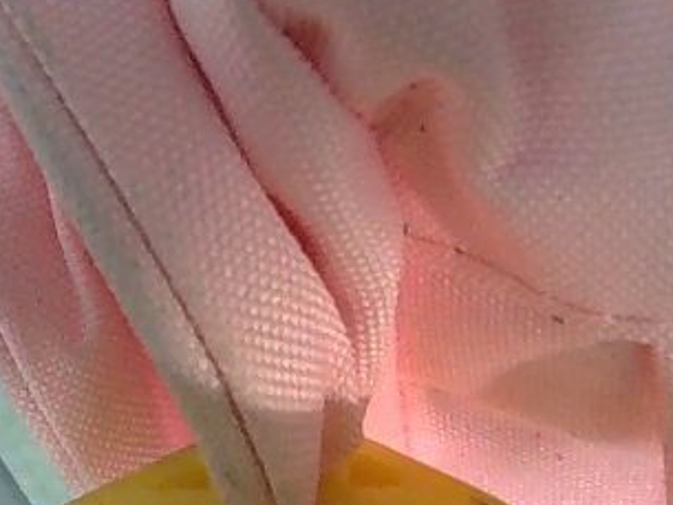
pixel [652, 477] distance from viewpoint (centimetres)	9.6
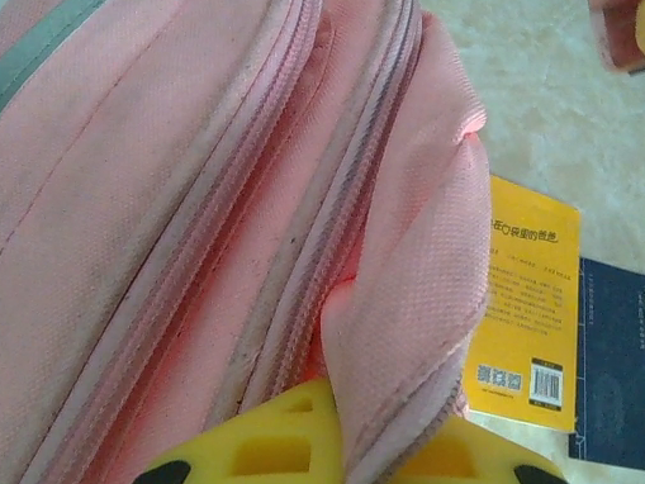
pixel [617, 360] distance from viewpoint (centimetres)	44.9
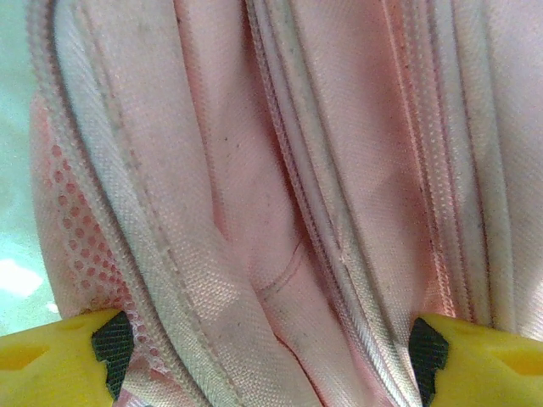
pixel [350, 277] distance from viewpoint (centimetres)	9.0
